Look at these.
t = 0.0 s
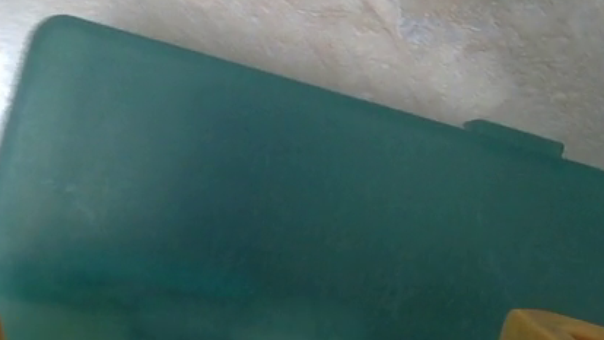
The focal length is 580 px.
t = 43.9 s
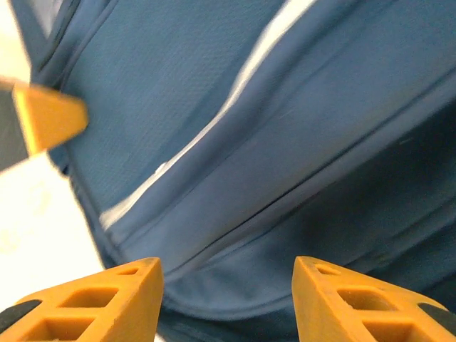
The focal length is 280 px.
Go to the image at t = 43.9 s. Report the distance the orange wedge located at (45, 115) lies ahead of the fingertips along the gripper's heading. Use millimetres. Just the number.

82

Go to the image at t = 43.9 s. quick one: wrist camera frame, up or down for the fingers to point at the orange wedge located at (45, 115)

up

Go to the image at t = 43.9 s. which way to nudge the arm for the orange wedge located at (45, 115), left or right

left

